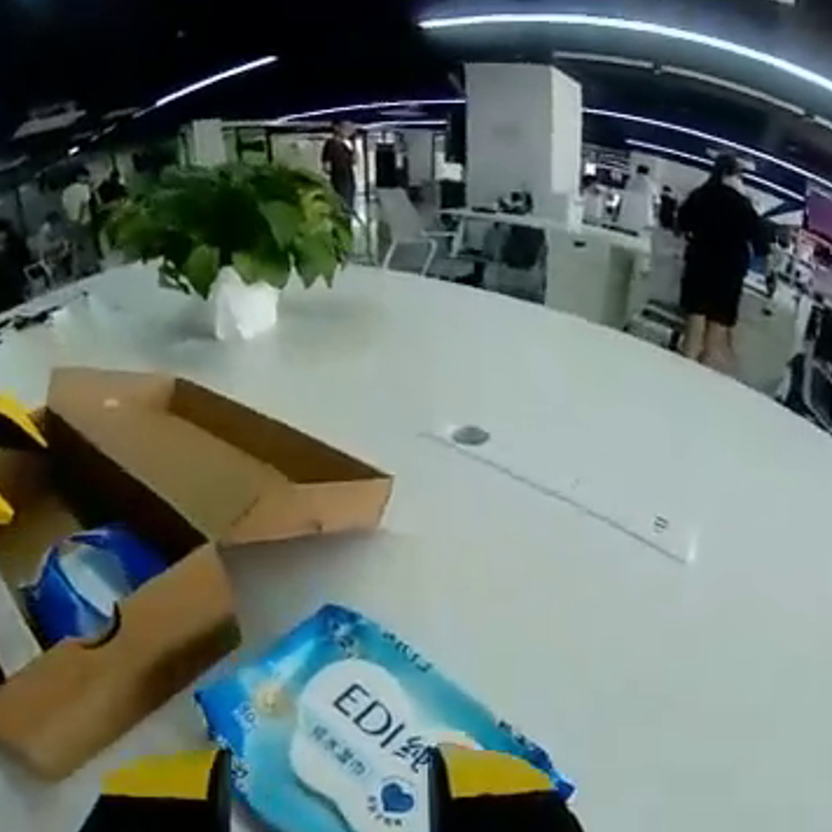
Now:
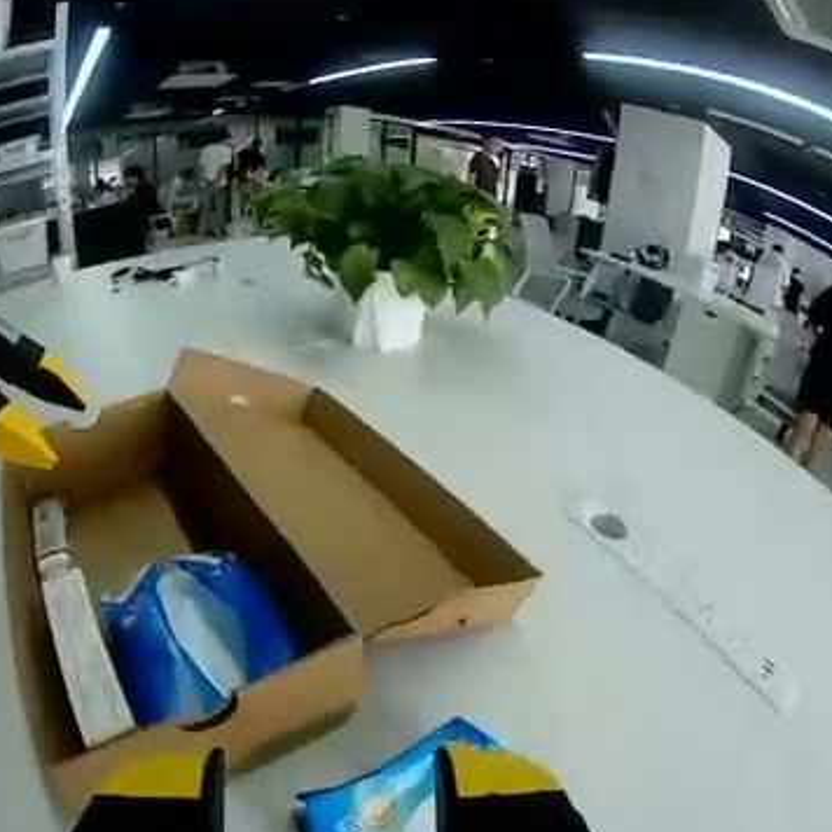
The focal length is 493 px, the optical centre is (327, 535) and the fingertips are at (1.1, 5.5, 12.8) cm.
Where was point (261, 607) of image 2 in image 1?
[142, 553]
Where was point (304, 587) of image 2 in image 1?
[176, 528]
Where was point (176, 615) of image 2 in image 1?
[75, 577]
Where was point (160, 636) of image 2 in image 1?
[63, 594]
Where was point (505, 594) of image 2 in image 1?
[357, 499]
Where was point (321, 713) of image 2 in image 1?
[202, 621]
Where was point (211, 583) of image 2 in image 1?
[101, 545]
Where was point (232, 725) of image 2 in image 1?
[122, 638]
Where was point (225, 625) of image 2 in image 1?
[113, 572]
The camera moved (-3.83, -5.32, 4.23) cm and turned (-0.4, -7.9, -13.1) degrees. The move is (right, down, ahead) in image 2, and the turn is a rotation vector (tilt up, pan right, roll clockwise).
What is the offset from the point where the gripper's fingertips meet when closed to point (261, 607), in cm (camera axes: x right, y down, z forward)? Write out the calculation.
In image 1: (142, 553)
Lens distortion: small
Without the rotation = (142, 553) rotated by (0.4, 7.9, 13.1) degrees = (217, 516)
Parallax in y = 516 - 607 = -91 px
Pixels from centre = 516 - 535 = -19 px
Depth = (focal length * move down - pixels from centre * move ahead) / parallax = (493 * (-5.32) - (-19) * 4.23) / (-91) = (-2622.76 - (-80.37)) / (-91) = -2542.39 / (-91) = 27.9 cm
Right of the camera = (x - centre x) * depth / focal length = (261 - 327) * 27.9 / 493 = -3.7 cm
Down from the camera = (y - centre y) * depth / focal length = (607 - 535) * 27.9 / 493 = 4.1 cm
Offset = (right, down, depth) - fingertips = (-3.7, 4.1, 27.9) - (1.1, 5.5, 12.8) = (-4.8, -1.4, 15.1) cm
Would closing now pinch that exact spot? no
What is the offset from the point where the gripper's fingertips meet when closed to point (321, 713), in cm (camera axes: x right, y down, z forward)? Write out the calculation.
In image 1: (202, 621)
Lens distortion: small
Without the rotation = (202, 621) rotated by (0.4, 7.9, 13.1) degrees = (257, 593)
Parallax in y = 593 - 713 = -120 px
Pixels from centre = 593 - 535 = 58 px
Depth = (focal length * move down - pixels from centre * move ahead) / parallax = (493 * (-5.32) - 58 * 4.23) / (-120) = (-2622.76 - 245.34) / (-120) = -2868.1 / (-120) = 23.9 cm
Right of the camera ≈ -0.3 cm
Down from the camera ≈ 9.0 cm
Offset = (right, down, depth) - fingertips = (-0.3, 9.0, 23.9) - (1.1, 5.5, 12.8) = (-1.4, 3.5, 11.1) cm
Would closing now pinch that exact spot? no
